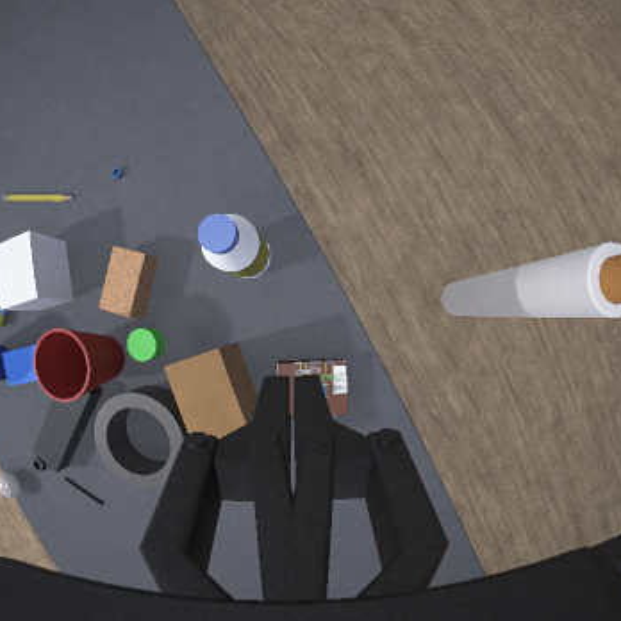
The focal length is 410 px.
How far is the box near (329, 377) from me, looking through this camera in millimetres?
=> About 401 mm.
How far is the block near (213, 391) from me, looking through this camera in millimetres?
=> About 346 mm.
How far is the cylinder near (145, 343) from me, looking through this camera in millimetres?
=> About 403 mm.
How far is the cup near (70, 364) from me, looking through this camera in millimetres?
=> About 394 mm.
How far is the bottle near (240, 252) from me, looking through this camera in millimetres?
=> About 320 mm.
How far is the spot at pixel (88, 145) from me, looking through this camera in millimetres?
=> About 435 mm.
